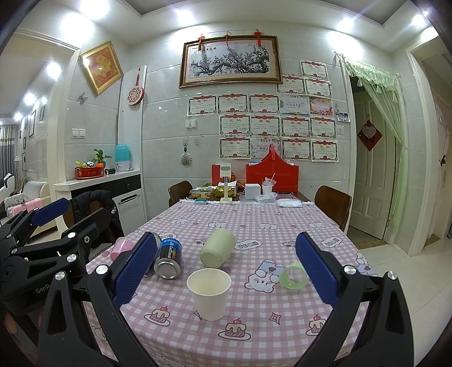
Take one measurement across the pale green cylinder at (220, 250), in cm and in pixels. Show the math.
Real size ≈ 7.2 cm
Edges: (205, 242), (229, 256)
Apparent size = √((229 - 205)² + (256 - 242)²) = 28 px
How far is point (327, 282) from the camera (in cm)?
6.8
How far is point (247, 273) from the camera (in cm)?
39.5
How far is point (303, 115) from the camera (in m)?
1.36
